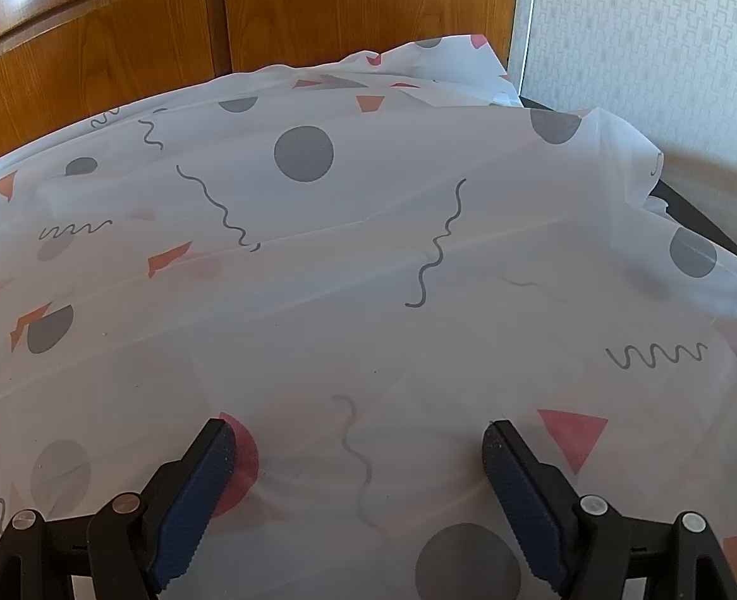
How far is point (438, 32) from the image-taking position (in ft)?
1.308

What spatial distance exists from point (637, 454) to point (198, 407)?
15.7 centimetres

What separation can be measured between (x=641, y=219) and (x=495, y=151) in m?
0.089

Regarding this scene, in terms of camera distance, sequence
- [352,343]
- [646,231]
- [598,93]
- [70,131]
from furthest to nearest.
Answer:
[598,93], [70,131], [646,231], [352,343]

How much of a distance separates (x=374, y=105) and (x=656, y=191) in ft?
0.870

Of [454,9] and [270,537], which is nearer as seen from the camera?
[270,537]

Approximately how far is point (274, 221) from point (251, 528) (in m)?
0.146

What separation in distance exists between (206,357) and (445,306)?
95 mm

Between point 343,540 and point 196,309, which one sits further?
point 196,309

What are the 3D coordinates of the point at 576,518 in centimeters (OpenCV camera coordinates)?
(4.6, 4.6, 6.6)

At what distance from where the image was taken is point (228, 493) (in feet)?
0.327

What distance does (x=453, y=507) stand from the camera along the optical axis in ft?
0.325

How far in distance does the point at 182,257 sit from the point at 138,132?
0.145 m

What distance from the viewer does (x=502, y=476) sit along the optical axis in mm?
93

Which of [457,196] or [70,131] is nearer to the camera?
[457,196]

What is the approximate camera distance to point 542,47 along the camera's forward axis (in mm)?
405

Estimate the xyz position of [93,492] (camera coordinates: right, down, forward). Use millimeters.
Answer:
(-91, 63, 94)

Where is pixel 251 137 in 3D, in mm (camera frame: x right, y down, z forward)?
(-62, -89, 191)

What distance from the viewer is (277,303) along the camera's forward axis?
15.4 centimetres

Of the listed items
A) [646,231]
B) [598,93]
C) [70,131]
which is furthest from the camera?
[598,93]

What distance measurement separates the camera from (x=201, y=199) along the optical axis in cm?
20.1

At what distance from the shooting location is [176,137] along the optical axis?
0.241 m

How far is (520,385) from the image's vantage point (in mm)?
130
